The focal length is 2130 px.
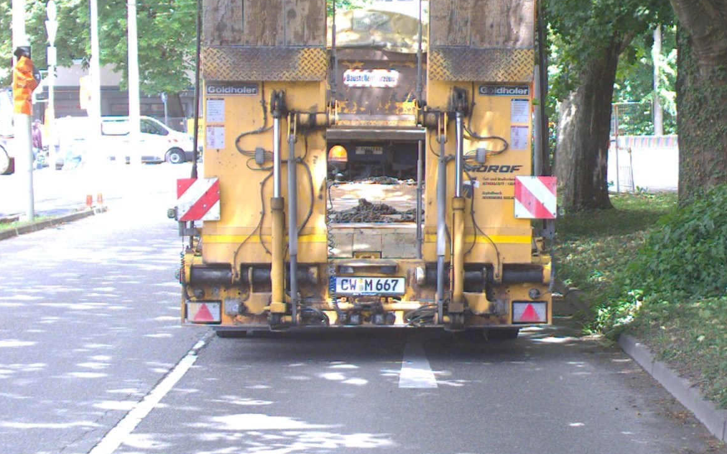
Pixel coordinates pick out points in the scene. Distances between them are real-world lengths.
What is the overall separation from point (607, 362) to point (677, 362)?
1.23 metres

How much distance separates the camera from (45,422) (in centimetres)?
1156

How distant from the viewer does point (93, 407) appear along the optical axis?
12.1 metres

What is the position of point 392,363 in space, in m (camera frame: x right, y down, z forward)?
(0.20, 0.93, 14.73)

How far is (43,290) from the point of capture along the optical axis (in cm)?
2090

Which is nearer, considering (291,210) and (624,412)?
(624,412)

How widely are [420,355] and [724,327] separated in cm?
217

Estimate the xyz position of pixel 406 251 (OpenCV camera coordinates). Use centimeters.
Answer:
(29, 17, 1452)

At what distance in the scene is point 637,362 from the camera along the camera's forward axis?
1461cm

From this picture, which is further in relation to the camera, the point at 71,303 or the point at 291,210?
the point at 71,303

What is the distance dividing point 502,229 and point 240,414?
2.83m

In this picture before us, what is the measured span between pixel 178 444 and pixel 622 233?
56.0 ft

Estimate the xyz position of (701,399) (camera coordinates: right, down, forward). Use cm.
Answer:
(192, 97, 1206)

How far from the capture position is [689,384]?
1269 cm

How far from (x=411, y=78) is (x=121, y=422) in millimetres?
13708

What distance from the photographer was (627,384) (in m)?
13.4

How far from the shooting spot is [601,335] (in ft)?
54.7

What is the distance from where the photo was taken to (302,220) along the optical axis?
550 inches

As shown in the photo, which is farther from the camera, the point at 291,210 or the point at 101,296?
the point at 101,296

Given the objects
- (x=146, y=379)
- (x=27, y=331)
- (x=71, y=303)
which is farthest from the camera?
(x=71, y=303)

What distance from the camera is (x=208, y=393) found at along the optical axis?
517 inches

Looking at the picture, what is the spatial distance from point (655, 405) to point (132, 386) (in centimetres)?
322

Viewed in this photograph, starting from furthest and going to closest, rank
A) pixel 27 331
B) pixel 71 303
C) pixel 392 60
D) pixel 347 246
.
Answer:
pixel 392 60, pixel 71 303, pixel 27 331, pixel 347 246
